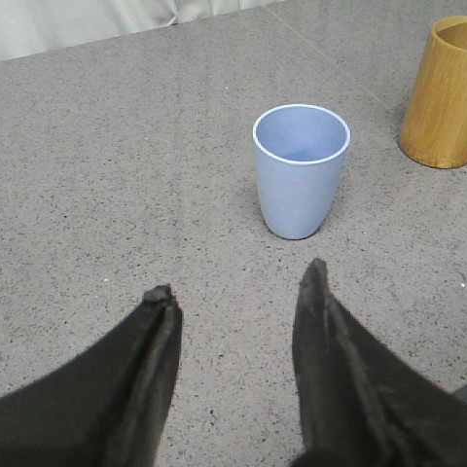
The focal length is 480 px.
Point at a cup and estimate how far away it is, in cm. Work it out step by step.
Pixel: (302, 140)
Edges: (301, 104), (301, 237)
Apparent size = 237 - 104 = 133 px
Real size ≈ 11.8 cm
Distance from the camera = focal length * real size / apparent size = 480 * 11.8 / 133 = 42.6 cm
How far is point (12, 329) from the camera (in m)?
0.38
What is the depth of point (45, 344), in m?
0.37
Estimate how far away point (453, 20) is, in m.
0.47
